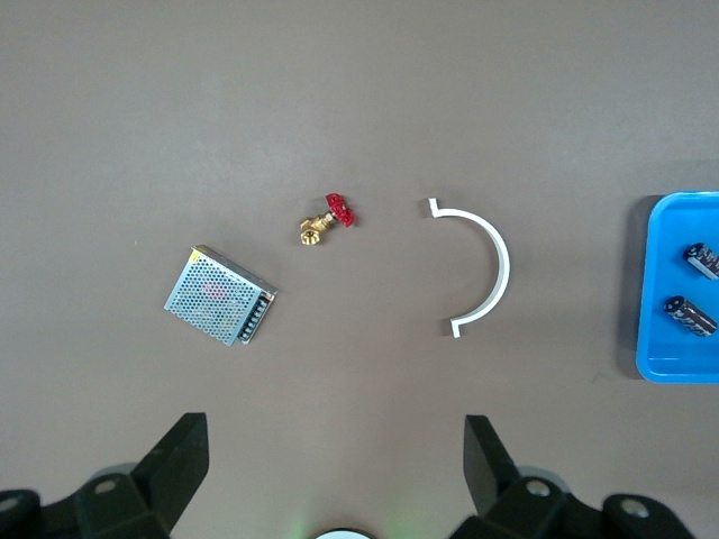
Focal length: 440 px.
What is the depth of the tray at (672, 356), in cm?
60.8
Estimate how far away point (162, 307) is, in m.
0.654
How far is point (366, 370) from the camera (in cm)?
65.6
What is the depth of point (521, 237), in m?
0.610
